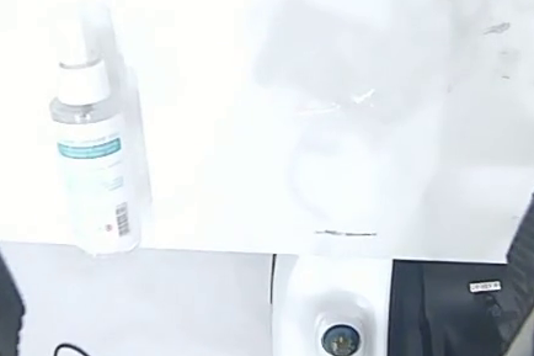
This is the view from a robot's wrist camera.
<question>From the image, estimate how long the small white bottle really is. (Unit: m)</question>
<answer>0.131</answer>
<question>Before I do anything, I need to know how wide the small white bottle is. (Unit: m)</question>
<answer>0.036</answer>
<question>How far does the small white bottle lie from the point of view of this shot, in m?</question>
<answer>0.306</answer>
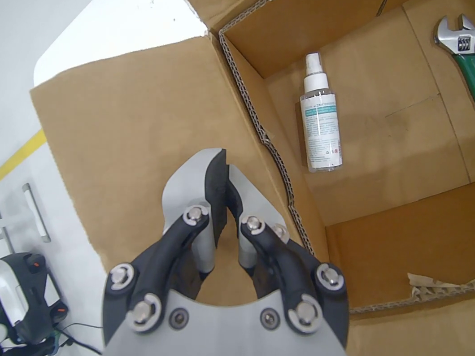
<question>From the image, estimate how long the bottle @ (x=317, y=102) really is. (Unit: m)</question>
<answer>0.139</answer>
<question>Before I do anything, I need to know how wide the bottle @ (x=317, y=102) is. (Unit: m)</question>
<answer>0.038</answer>
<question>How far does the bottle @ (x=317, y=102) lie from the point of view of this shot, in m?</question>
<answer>0.242</answer>
